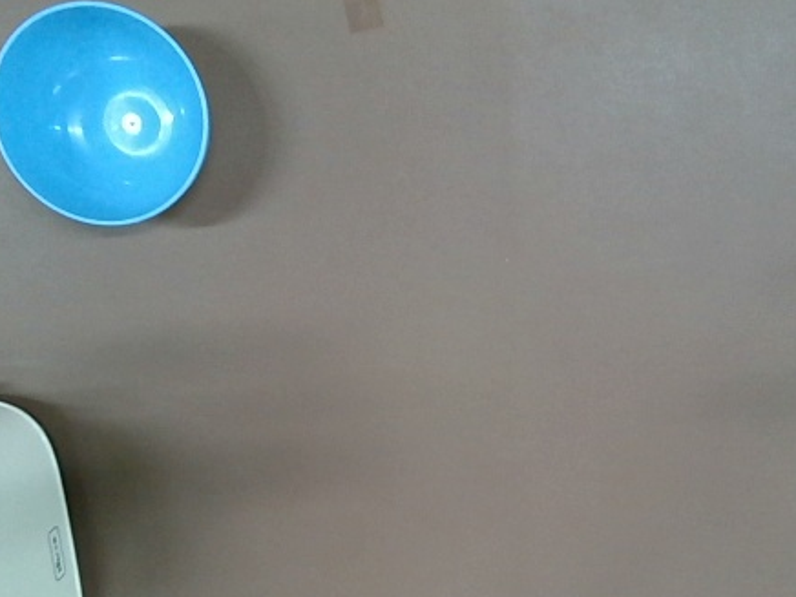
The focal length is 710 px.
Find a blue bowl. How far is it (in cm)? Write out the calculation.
Location: (97, 97)
Edges: (98, 2), (98, 223)
Span in the image = 223 - 2 = 221 px
Physical span ~ 13.5 cm
Depth = focal length * physical span / span in the image = 710 * 13.5 / 221 = 43.4 cm
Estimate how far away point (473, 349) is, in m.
0.540
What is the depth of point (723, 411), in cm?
55.9
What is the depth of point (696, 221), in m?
0.523
